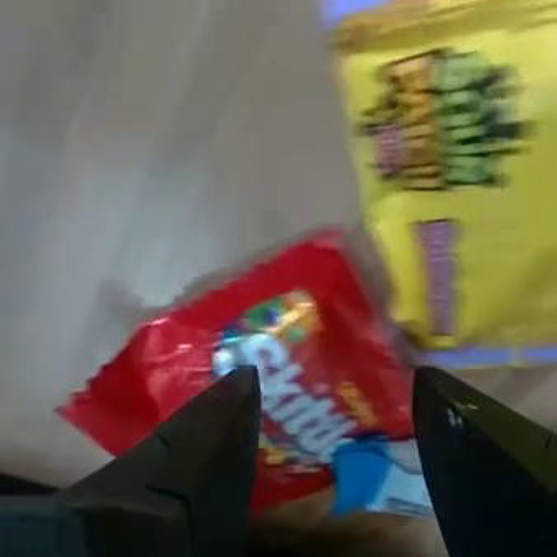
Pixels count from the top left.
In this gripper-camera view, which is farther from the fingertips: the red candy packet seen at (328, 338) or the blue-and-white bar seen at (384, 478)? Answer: blue-and-white bar
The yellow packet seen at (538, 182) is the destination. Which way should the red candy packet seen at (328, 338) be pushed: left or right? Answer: right
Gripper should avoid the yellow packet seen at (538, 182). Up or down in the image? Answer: down
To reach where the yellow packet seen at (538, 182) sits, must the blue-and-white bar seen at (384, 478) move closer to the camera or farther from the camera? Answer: closer
